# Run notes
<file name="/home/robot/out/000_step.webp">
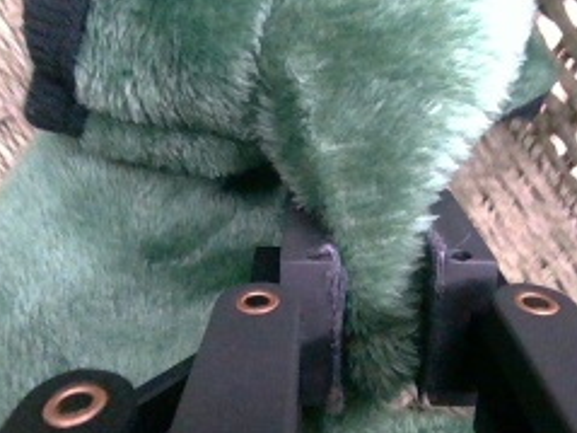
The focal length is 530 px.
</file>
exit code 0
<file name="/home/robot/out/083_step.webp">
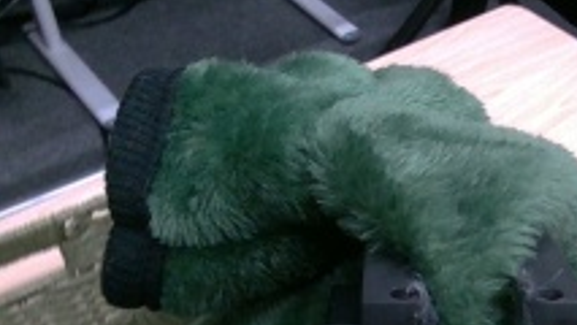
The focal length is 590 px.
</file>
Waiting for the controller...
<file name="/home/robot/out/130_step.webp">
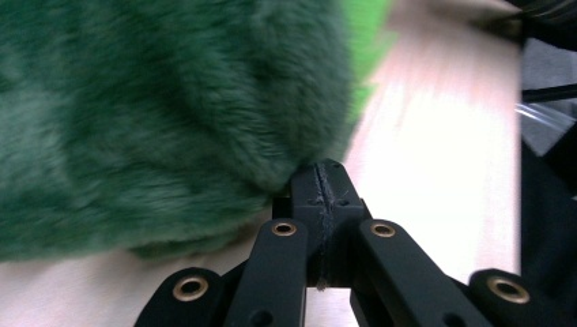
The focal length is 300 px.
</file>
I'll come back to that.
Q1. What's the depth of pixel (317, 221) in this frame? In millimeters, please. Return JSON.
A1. {"answer_mm": 78}

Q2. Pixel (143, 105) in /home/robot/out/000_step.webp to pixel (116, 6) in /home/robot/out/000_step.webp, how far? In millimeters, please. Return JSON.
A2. {"answer_mm": 17}

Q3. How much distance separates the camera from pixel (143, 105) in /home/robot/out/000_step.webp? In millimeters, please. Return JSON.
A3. {"answer_mm": 91}

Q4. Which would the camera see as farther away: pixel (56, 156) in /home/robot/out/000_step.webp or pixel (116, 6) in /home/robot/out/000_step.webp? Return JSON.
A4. {"answer": "pixel (56, 156) in /home/robot/out/000_step.webp"}

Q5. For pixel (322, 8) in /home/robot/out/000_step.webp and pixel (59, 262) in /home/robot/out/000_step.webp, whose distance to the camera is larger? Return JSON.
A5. {"answer": "pixel (59, 262) in /home/robot/out/000_step.webp"}

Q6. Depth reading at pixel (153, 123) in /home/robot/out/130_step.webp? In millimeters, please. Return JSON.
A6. {"answer_mm": 97}

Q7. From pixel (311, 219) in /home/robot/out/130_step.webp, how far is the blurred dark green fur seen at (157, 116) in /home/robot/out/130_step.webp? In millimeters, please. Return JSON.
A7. {"answer_mm": 61}

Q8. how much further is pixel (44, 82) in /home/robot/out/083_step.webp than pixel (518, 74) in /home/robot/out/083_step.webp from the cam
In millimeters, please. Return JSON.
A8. {"answer_mm": 1043}

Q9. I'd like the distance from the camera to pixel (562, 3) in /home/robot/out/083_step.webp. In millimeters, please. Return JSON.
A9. {"answer_mm": 1656}

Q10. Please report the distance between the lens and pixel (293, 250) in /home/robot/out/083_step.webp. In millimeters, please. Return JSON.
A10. {"answer_mm": 114}

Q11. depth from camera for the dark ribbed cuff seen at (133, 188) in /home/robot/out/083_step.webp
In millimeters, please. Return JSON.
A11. {"answer_mm": 117}

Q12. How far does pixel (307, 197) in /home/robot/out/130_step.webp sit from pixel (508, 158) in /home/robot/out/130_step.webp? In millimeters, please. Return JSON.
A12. {"answer_mm": 142}

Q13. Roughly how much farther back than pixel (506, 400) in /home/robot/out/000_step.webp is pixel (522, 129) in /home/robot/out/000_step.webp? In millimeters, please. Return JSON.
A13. {"answer_mm": 98}

